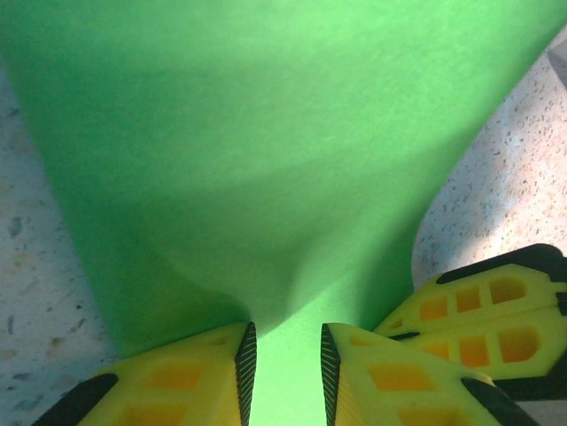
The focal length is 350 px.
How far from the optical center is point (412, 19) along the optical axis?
0.10m

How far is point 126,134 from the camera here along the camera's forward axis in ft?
0.21

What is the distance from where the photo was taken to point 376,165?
0.345 ft

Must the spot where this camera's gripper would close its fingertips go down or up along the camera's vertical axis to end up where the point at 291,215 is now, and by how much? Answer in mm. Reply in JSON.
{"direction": "up", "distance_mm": 34}

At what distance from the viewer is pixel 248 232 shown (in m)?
0.08

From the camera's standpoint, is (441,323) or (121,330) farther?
(441,323)

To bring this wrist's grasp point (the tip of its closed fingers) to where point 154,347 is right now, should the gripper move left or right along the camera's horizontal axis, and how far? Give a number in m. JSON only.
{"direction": "left", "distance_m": 0.031}

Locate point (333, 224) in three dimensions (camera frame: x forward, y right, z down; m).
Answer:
(0.101, 0.015, 0.004)

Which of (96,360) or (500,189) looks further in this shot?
(500,189)

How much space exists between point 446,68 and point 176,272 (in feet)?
0.35

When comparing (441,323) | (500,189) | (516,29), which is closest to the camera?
(441,323)

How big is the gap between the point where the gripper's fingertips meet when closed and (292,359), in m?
0.02

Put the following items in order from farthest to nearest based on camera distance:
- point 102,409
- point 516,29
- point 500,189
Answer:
point 500,189
point 516,29
point 102,409

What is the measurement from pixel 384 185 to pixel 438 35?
50 millimetres

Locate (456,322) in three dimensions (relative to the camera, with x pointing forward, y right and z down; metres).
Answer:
(0.108, 0.055, 0.035)

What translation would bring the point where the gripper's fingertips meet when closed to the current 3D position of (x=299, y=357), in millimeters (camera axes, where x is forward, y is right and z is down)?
(14, 4, 11)

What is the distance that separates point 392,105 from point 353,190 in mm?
28

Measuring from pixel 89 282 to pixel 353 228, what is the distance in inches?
2.82

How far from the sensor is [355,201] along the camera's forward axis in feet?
0.34

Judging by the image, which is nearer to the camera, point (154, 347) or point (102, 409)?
point (102, 409)

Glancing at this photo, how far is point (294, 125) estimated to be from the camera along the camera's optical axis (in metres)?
0.08

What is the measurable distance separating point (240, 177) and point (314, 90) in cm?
2.8

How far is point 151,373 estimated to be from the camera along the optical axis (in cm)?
6.4

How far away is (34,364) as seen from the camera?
6.7 centimetres

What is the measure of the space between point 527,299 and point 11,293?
0.416ft

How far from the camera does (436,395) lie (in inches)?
2.26

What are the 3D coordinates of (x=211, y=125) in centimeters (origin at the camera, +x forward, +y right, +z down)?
(7.1, -1.5, -1.8)
